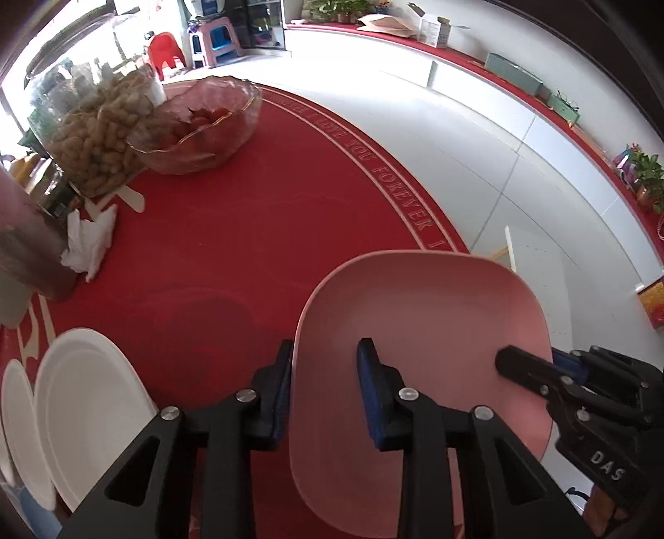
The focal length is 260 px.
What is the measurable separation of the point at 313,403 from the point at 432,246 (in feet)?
0.394

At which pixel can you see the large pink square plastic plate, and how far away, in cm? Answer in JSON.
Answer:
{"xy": [419, 327], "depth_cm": 12.2}

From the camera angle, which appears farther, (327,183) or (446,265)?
(327,183)

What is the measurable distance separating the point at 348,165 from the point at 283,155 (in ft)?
0.181

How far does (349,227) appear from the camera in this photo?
16.2cm

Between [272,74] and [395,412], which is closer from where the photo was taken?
[395,412]

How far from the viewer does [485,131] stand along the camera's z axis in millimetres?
907

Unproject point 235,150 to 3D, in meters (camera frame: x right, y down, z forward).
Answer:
(-0.075, -0.111, 0.183)

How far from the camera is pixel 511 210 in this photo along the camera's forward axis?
27.87 inches

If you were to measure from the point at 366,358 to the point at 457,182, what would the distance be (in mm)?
871

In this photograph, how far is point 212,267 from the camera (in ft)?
0.498

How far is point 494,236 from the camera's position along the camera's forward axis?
2.172ft

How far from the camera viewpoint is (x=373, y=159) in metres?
0.189

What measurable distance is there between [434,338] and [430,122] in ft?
3.817

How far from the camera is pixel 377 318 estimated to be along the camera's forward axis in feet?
0.402

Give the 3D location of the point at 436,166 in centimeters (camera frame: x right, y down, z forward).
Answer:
(39.5, -41.4, 77.7)

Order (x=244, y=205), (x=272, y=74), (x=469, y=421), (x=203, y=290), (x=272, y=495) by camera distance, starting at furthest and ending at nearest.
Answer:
1. (x=272, y=74)
2. (x=244, y=205)
3. (x=203, y=290)
4. (x=272, y=495)
5. (x=469, y=421)

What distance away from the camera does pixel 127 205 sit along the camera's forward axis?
180 mm
